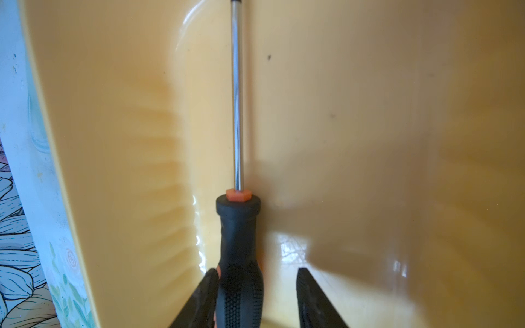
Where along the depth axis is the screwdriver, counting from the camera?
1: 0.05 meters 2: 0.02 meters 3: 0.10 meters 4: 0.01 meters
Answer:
3
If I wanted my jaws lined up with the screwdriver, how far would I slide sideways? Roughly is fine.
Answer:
Left 0.01 meters.
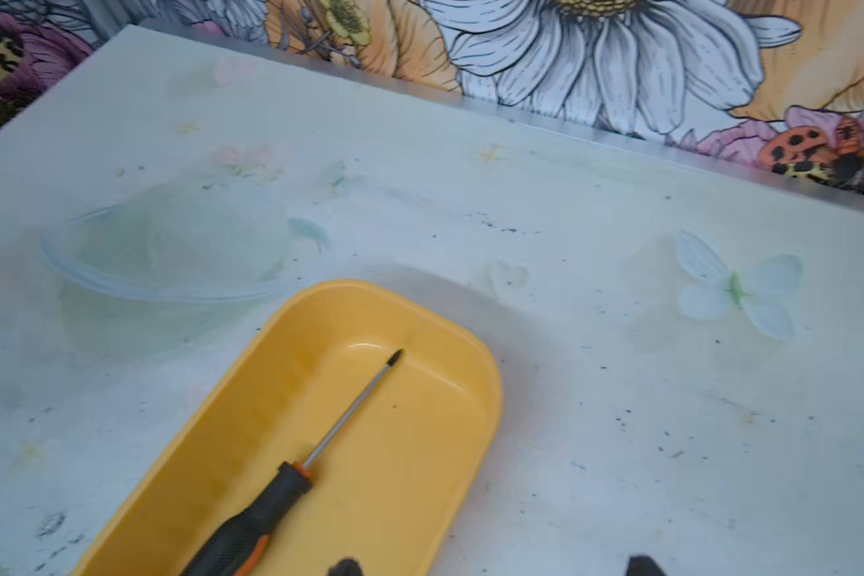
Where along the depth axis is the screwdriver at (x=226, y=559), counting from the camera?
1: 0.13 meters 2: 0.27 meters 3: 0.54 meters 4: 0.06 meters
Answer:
2
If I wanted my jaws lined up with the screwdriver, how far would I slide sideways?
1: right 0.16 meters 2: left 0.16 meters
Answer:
2
